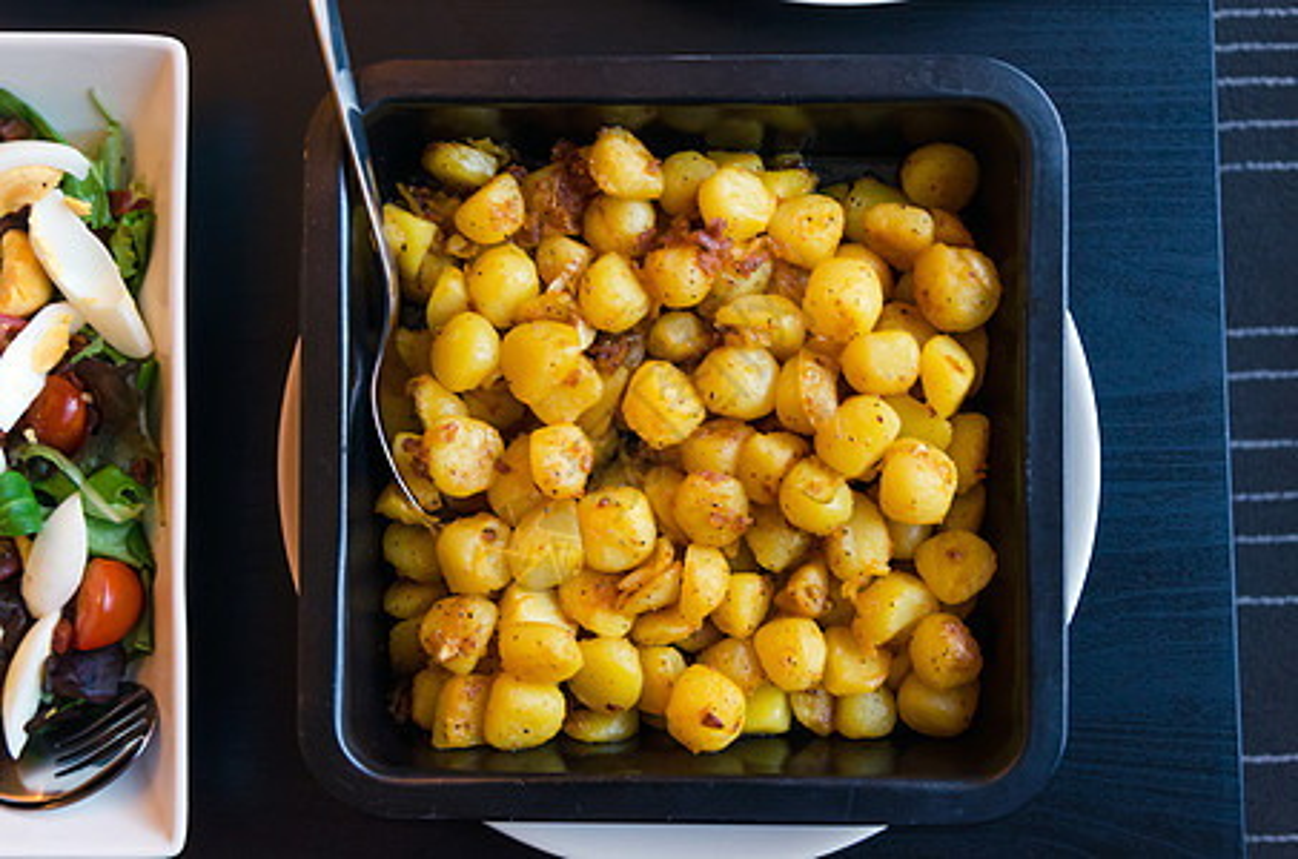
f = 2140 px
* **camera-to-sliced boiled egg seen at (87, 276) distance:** 68 cm.
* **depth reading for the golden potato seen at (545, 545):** 65 cm.
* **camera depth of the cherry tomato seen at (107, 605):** 67 cm.
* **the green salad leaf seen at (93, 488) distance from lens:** 68 cm.
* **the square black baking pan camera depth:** 65 cm.
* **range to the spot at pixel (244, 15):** 72 cm.
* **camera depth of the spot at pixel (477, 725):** 65 cm.
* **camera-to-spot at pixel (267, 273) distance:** 71 cm.
